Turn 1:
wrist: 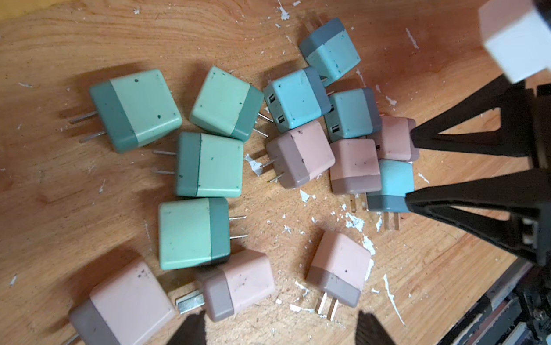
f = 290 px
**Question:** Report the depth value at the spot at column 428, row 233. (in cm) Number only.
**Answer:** 32

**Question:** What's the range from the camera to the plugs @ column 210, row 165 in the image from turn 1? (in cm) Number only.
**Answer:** 20

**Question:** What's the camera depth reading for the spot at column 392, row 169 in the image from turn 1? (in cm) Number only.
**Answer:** 28

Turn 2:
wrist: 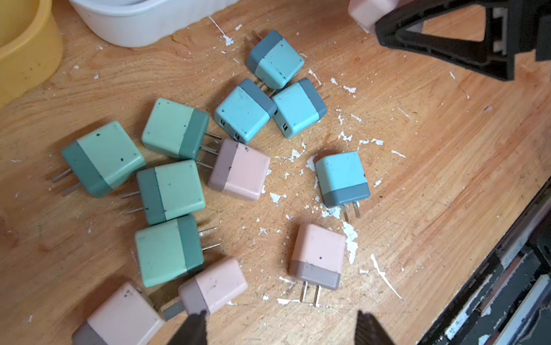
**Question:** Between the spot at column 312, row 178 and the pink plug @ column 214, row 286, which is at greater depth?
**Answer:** spot at column 312, row 178

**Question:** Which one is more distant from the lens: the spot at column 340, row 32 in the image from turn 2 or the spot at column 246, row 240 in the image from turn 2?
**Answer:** spot at column 340, row 32 in the image from turn 2

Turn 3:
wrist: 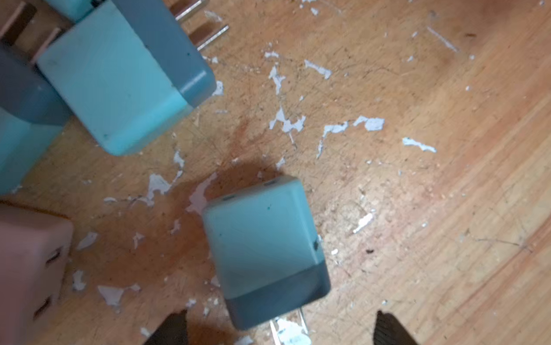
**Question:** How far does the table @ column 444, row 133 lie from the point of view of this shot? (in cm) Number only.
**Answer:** 15

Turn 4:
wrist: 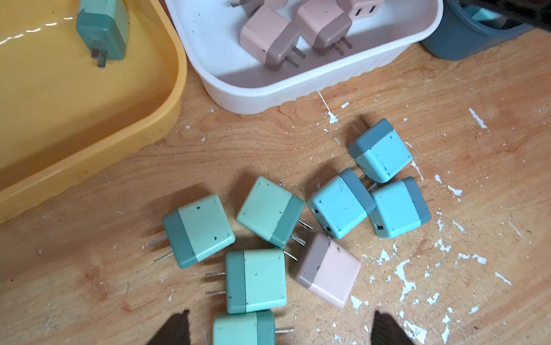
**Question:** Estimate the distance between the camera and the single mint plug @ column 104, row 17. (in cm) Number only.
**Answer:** 23

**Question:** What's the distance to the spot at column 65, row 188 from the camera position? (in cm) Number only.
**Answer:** 23

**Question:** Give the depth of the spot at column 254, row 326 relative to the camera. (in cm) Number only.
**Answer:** 22

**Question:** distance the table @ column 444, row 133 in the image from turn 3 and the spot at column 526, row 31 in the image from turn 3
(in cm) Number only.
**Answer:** 7

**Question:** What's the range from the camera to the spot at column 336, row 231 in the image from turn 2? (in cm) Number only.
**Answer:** 30

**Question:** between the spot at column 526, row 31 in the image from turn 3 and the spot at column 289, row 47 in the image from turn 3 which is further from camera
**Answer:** spot at column 526, row 31 in the image from turn 3

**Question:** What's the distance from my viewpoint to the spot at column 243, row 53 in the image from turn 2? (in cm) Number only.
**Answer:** 31

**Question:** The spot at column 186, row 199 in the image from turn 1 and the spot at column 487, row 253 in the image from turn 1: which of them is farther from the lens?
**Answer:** spot at column 487, row 253 in the image from turn 1

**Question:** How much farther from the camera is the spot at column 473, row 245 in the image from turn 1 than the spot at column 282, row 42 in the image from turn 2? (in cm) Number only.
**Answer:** 6

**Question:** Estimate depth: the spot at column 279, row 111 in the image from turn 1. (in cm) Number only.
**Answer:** 24

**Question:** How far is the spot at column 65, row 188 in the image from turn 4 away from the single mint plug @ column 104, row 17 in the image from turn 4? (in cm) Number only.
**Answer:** 13

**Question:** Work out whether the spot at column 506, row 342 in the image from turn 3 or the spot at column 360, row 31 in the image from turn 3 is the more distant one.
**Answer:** spot at column 506, row 342 in the image from turn 3

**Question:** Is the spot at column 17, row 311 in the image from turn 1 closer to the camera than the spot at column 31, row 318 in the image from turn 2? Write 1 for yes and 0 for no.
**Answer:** 1

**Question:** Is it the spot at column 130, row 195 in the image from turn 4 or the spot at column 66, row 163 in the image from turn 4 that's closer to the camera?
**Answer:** spot at column 66, row 163 in the image from turn 4

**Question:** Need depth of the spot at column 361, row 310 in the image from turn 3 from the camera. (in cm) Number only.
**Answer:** 15

